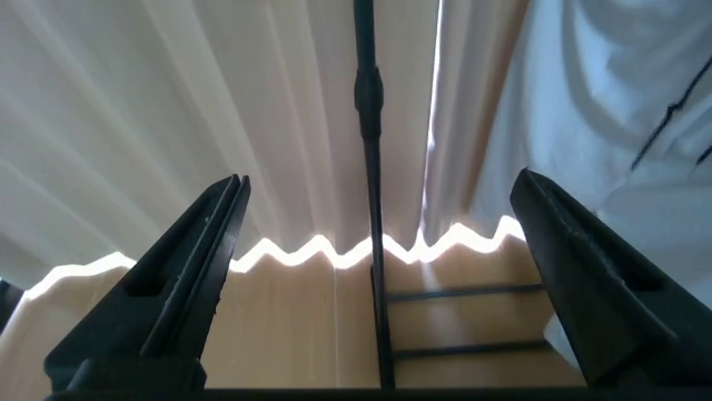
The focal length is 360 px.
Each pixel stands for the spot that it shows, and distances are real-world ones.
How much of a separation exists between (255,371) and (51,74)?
869 millimetres

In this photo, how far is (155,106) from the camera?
75.8 cm

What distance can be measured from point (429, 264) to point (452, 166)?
40.3 cm

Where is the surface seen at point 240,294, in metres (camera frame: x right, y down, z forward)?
(-0.380, 0.308, 1.208)

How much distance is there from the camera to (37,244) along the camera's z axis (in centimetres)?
116.1

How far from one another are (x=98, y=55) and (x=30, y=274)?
3.369 ft

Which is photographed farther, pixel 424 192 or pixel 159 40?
pixel 424 192

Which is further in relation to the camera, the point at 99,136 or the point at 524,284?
the point at 524,284

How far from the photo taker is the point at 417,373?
3.306 ft

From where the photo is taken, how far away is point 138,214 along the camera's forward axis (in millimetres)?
1048

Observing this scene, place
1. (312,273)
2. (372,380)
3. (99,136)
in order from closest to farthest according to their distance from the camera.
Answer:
1. (99,136)
2. (372,380)
3. (312,273)

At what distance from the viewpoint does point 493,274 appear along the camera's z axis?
1.152 meters

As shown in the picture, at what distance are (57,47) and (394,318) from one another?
101.9cm

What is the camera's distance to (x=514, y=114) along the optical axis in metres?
0.806

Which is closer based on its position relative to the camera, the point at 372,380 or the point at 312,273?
the point at 372,380

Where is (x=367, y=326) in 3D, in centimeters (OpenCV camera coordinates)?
(3.7, 37.9, 110.4)

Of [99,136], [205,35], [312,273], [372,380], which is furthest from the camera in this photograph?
[312,273]

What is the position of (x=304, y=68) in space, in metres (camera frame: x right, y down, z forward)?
(-0.096, -0.252, 0.688)

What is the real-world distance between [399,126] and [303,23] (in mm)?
312

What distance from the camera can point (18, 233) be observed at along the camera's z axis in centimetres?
110.4

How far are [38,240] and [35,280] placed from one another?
0.236 meters

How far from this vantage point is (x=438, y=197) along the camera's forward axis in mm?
1024

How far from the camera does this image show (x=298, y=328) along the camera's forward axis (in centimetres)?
112.3
